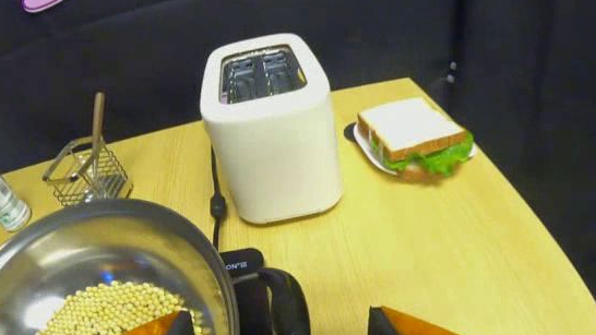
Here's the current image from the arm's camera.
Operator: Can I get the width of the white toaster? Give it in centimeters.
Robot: Roughly 11.2 cm
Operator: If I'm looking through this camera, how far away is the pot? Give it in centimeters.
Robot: Roughly 26.6 cm
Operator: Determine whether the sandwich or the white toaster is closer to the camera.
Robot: The white toaster
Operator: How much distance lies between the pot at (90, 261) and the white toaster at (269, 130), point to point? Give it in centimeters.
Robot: Roughly 20.6 cm
